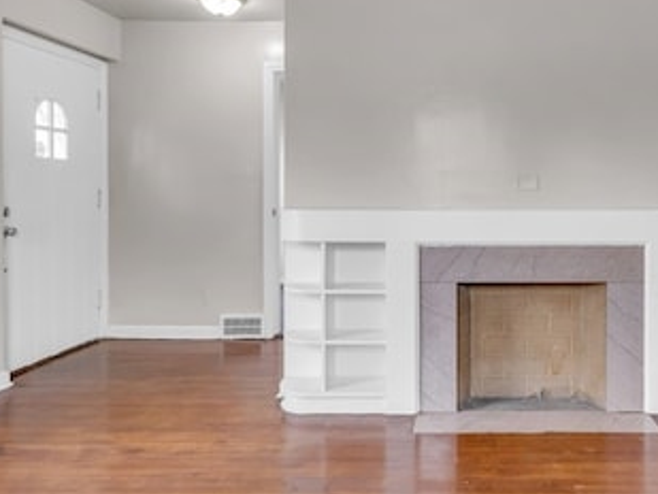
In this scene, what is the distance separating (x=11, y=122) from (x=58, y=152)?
45cm

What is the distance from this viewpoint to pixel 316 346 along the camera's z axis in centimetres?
357

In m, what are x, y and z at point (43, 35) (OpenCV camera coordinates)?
(-1.76, -1.37, 4.52)

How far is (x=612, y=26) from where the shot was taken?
3.20 m

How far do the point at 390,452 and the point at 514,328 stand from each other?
3.20 feet

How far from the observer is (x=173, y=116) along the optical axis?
5.28m

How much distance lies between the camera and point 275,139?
5.11 m

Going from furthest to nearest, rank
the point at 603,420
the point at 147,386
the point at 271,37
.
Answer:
the point at 271,37 → the point at 147,386 → the point at 603,420

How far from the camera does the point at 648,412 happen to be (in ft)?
10.4

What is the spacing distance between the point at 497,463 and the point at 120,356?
3048mm

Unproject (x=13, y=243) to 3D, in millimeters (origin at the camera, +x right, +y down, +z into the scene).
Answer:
(-1868, -49, 4546)

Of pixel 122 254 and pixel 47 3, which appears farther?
pixel 122 254

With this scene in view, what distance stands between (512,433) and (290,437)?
40.8 inches

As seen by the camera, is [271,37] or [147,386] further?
[271,37]

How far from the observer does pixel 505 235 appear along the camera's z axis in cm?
327

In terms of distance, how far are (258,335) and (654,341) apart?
2.99 metres

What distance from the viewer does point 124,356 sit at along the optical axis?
4.97 m

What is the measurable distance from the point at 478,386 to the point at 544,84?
1.68 meters

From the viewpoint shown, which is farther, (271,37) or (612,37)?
(271,37)

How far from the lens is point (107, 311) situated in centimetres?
552

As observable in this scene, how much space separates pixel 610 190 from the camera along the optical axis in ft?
10.8

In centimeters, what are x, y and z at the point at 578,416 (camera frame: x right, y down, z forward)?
(125, 85, 319)

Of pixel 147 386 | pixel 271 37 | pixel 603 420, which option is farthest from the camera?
pixel 271 37
